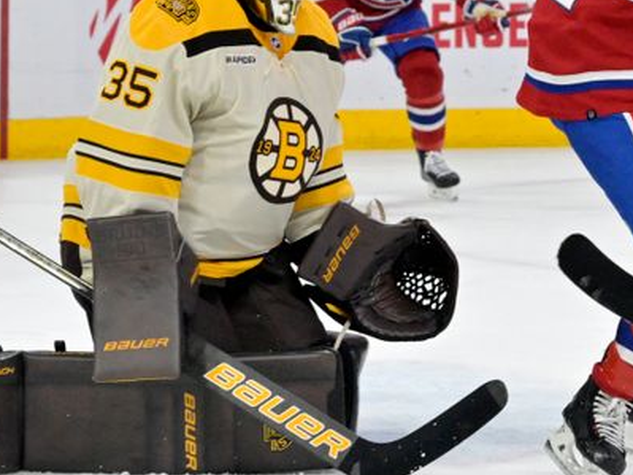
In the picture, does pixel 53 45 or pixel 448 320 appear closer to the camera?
pixel 448 320

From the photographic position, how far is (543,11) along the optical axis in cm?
668

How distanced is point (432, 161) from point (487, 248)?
6.90 ft

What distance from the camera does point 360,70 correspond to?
1602 cm

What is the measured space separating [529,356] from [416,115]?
211 inches

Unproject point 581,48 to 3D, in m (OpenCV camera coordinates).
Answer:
(0.41, -0.29, 6.51)

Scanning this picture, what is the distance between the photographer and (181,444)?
21.5 feet

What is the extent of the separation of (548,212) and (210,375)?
22.2ft

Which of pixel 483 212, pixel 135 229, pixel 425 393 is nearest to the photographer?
pixel 135 229

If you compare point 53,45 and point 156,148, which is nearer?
point 156,148

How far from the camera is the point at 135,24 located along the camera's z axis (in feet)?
21.7

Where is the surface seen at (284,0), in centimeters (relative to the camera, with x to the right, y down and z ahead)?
(-5, -37, 661)

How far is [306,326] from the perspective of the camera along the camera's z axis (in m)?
7.01

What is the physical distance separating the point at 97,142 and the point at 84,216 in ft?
0.60

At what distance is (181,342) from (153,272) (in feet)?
0.54

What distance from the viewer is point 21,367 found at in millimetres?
6572

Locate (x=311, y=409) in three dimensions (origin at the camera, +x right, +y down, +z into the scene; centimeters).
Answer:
(-1, 26, 637)

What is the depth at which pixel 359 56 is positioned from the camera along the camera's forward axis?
13936mm

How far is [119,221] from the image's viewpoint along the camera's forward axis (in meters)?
6.21

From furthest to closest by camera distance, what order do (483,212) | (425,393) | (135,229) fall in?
(483,212) → (425,393) → (135,229)

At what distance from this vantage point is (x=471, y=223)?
12.7m

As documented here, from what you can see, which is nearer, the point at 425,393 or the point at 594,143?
the point at 594,143

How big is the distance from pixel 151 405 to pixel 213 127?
47 centimetres
